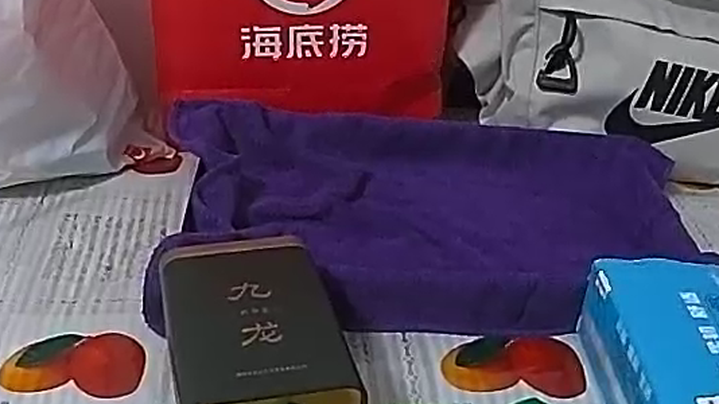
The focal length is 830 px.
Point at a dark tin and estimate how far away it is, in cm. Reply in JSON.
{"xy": [259, 354], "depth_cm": 36.6}
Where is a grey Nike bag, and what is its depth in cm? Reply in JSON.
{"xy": [656, 66], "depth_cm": 59.5}
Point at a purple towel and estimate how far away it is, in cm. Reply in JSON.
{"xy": [428, 216], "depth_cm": 57.4}
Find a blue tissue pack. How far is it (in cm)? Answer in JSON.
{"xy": [704, 391], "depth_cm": 35.5}
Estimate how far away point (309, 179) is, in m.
0.601
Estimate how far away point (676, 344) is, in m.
0.383
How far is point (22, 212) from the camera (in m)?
0.583
